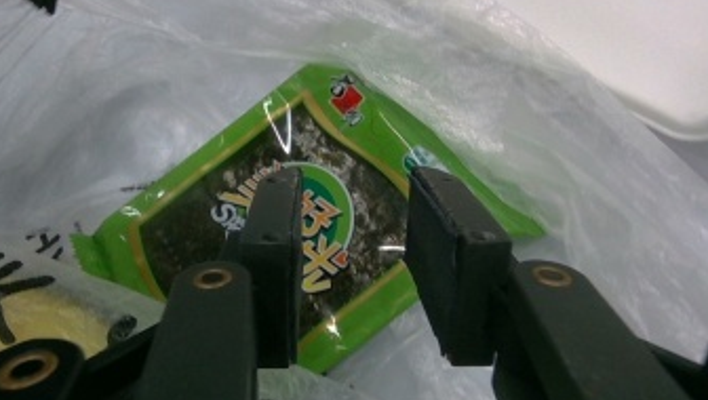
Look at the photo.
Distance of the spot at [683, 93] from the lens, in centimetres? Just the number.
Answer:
18.0
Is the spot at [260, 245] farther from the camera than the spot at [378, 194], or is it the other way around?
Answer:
spot at [378, 194]
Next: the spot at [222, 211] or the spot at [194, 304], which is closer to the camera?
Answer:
spot at [194, 304]
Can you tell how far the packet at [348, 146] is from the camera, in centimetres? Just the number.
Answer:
17.7
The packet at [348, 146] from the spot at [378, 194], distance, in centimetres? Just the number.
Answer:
2.4
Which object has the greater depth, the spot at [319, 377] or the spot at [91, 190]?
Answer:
spot at [91, 190]
